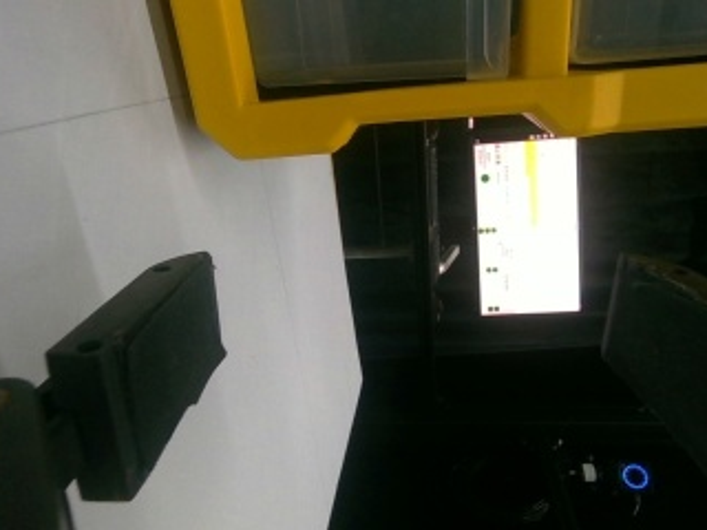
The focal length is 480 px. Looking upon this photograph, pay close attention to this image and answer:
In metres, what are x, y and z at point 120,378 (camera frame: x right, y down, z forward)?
(-0.031, 0.015, 0.064)

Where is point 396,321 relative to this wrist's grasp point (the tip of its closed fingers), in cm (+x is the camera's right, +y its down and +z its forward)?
(17.9, 24.0, 199.6)

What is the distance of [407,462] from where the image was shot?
134.7 cm

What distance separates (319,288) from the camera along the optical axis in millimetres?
331

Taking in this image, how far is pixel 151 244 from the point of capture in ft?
0.461

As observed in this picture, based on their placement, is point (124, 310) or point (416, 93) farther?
point (416, 93)

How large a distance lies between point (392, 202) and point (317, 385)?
153.4cm

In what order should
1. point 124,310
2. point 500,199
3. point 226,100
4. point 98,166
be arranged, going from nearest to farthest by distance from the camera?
point 124,310 < point 98,166 < point 226,100 < point 500,199

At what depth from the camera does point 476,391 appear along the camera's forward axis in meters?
1.344

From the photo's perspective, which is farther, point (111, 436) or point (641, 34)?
point (641, 34)

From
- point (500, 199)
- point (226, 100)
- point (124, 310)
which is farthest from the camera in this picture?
point (500, 199)

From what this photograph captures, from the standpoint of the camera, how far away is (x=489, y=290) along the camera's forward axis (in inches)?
65.01

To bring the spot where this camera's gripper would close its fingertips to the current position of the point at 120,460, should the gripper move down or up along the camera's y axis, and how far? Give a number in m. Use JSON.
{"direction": "down", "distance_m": 0.017}

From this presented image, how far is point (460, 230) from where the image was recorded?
180.6 centimetres

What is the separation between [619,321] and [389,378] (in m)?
1.323

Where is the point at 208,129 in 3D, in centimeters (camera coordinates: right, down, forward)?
(-4.5, -4.2, 15.0)

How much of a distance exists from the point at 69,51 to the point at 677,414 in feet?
0.476

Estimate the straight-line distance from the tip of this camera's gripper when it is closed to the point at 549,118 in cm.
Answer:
6.9

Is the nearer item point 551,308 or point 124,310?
point 124,310

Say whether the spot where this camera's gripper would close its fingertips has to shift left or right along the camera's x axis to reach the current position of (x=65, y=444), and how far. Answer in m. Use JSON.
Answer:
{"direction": "left", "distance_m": 0.049}

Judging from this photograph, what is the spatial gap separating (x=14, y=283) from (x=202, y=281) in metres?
0.038

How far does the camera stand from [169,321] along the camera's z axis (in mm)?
77

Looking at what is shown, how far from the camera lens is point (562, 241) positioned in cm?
160.1

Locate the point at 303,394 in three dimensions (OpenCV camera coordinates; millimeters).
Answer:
(-29, 77, 285)

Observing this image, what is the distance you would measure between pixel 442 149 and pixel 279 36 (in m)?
1.673

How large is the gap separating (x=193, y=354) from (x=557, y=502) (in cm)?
127.5

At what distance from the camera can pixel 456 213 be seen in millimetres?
1792
